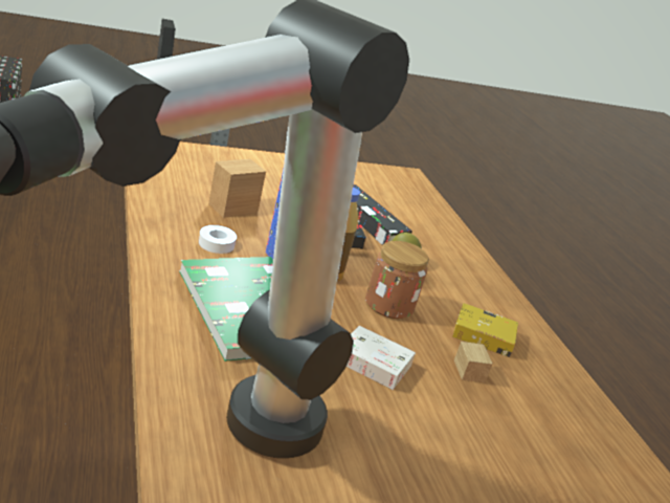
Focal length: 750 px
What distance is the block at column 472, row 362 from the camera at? 107.5 cm
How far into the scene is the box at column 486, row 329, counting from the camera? 117.8 cm
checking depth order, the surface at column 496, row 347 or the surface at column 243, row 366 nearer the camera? the surface at column 243, row 366
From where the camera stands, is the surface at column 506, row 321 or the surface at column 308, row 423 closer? the surface at column 308, row 423
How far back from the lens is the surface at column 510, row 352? 116.6 cm
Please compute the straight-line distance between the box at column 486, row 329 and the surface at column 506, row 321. 5.4 cm
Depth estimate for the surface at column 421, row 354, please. 112.2 cm
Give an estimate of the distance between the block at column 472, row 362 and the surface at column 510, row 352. 11.7 cm
